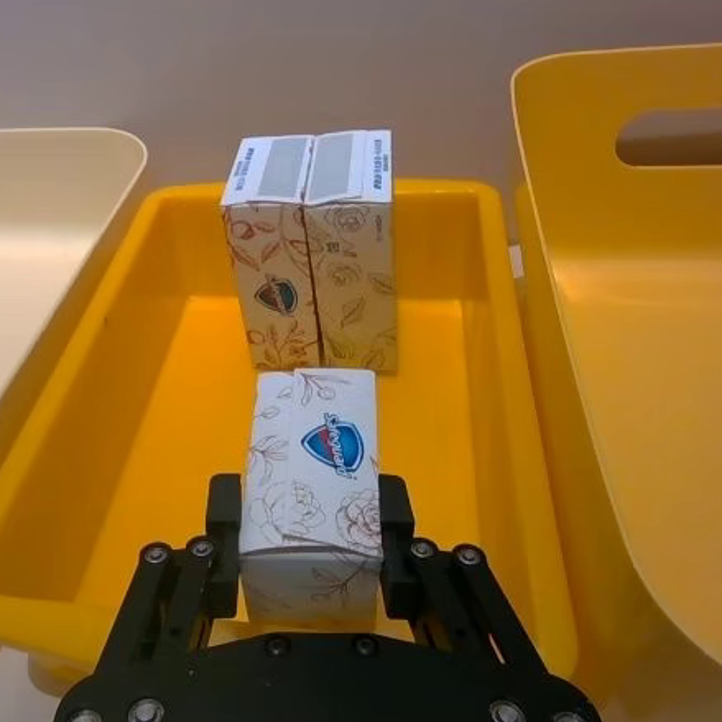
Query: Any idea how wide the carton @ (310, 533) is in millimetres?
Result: Approximately 32 mm
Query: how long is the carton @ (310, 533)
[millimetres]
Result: Approximately 65 mm
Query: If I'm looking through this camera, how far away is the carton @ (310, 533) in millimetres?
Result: Approximately 152 mm
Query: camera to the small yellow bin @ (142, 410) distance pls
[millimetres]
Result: Approximately 321 mm
